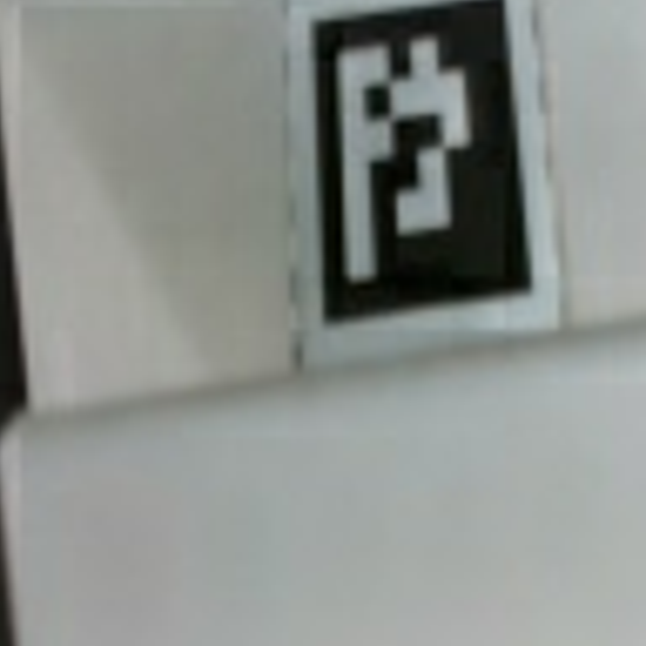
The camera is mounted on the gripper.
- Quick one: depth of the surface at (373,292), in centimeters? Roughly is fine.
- 11 centimeters.
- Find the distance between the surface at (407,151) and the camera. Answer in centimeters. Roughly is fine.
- 11 centimeters.
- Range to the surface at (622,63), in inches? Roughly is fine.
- 5 inches.
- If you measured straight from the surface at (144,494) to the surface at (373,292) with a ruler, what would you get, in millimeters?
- 46 millimeters.
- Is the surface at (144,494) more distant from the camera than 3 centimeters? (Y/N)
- Y.
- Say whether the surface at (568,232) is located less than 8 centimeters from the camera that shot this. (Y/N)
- N.
